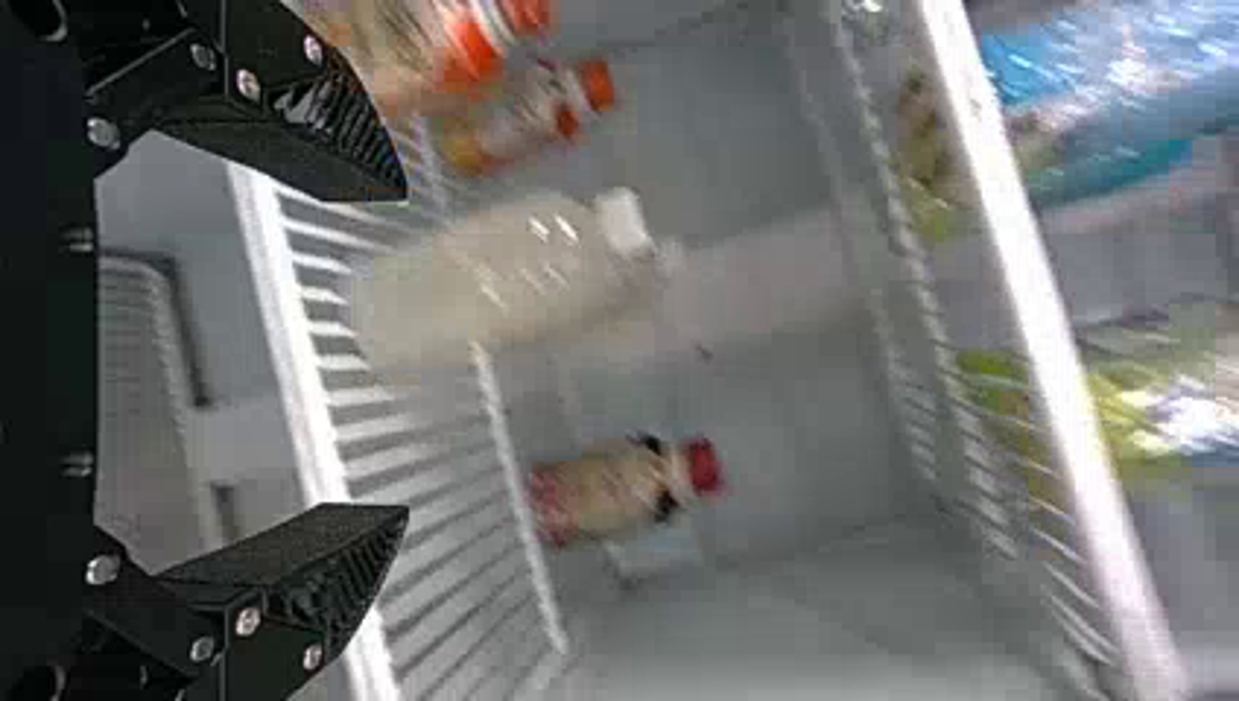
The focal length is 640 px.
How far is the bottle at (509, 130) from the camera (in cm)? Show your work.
Real size: about 13.0 cm
Edges: (454, 167), (605, 67)
Apparent size = sqrt((605 - 454)^2 + (167 - 67)^2) = 181 px
Depth = focal length * real size / apparent size = 640 * 13.0 / 181 = 46.0 cm
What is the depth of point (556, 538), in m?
0.428
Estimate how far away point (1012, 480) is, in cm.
29.7
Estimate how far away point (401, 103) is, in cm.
32.9
